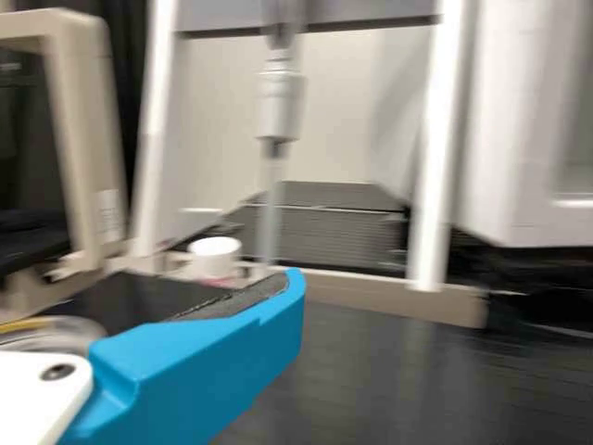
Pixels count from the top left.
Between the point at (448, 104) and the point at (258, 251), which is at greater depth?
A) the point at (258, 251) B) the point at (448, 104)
A) the point at (258, 251)

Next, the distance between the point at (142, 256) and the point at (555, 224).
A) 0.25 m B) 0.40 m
B) 0.40 m

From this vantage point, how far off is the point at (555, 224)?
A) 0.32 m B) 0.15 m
A) 0.32 m

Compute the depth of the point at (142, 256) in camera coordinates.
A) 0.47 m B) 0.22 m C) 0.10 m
A) 0.47 m

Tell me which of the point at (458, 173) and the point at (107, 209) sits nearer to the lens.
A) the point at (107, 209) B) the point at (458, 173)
B) the point at (458, 173)

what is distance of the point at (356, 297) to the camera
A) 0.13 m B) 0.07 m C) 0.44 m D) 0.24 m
C) 0.44 m

